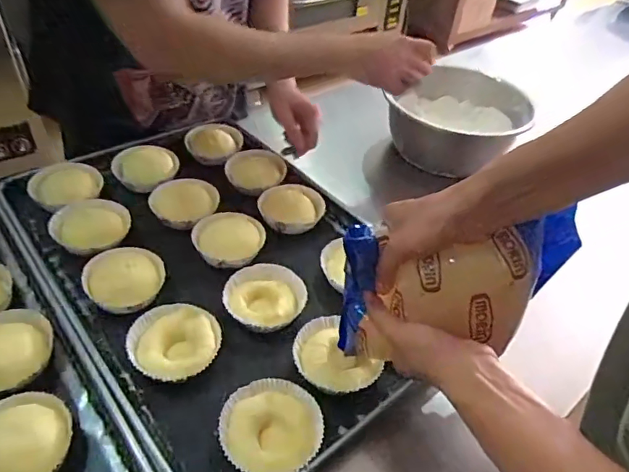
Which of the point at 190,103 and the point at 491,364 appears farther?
the point at 190,103

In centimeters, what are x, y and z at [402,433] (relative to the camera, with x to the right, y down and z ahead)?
(9.3, 21.0, 51.4)

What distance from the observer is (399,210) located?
480 mm

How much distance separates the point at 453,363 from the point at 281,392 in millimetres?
183

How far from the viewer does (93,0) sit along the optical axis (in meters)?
0.559

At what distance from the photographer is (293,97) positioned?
2.601 ft

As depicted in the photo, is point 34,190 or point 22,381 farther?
point 34,190

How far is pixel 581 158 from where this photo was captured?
394 mm

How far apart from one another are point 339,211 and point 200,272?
22.3 centimetres

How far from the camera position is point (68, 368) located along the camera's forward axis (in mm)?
524

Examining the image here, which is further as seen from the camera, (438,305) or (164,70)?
(164,70)

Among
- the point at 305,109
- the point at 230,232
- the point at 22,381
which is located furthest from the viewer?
the point at 305,109

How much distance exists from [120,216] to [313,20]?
229.9 cm

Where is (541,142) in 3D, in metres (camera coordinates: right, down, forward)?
(0.191, -0.079, 0.404)

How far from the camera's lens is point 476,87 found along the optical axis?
0.958 meters

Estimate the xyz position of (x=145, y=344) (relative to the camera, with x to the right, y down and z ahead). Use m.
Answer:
(-0.189, 0.121, 0.540)

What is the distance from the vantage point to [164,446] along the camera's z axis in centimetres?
47.7

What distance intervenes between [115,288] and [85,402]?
131mm

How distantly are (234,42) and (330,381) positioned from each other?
466 mm

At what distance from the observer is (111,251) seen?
61.8cm

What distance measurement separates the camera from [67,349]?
0.534m

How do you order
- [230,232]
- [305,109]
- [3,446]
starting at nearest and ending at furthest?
[3,446], [230,232], [305,109]

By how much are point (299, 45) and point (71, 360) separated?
0.510m
